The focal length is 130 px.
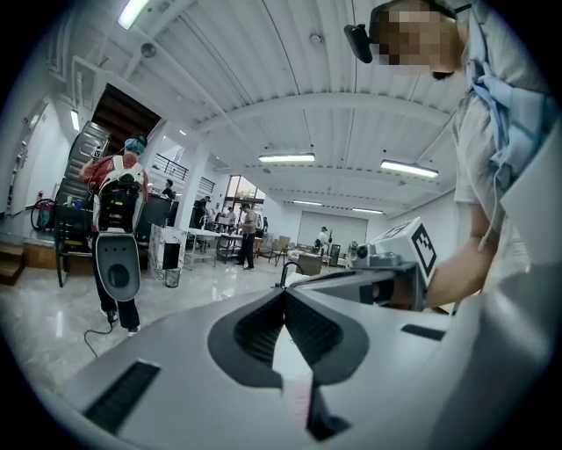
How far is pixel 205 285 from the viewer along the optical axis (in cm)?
188.7

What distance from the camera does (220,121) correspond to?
1.755 meters

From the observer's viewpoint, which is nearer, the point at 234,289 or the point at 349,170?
the point at 234,289

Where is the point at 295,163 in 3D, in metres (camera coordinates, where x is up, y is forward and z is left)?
(1.560, 3.117, -0.357)

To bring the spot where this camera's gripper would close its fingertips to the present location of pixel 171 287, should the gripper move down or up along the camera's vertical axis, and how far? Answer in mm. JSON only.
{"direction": "down", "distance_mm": 828}

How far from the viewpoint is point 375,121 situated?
1.367m

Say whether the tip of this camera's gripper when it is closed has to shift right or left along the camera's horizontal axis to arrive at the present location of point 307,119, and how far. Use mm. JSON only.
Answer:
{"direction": "right", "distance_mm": 401}

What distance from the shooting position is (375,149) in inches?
75.82

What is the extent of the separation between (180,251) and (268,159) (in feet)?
7.732

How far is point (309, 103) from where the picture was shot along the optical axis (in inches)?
49.57

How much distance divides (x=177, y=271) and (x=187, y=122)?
8.506ft

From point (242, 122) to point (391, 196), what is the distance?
180.37 inches

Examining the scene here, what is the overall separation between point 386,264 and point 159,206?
3046 millimetres

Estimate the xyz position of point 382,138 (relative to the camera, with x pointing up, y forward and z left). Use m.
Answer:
(1.414, 1.610, -1.641)

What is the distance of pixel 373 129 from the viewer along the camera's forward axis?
151.8 cm

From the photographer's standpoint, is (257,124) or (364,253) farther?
(257,124)

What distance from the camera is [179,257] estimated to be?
1.830 m

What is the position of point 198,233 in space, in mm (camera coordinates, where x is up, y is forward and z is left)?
(-156, 2387, 1631)

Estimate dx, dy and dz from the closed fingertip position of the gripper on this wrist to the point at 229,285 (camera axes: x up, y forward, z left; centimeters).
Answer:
(-101.1, 205.1, 92.5)

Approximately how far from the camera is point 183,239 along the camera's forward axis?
6.203ft

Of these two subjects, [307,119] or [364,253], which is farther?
[307,119]

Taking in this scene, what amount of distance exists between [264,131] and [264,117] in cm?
35.5

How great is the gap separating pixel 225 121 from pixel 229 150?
4.098ft

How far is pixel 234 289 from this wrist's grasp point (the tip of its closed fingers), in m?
2.326

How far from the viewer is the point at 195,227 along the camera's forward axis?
2937 mm

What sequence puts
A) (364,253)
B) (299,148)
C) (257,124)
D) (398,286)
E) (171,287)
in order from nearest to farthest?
(398,286)
(364,253)
(171,287)
(257,124)
(299,148)

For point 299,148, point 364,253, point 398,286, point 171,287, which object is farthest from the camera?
point 299,148
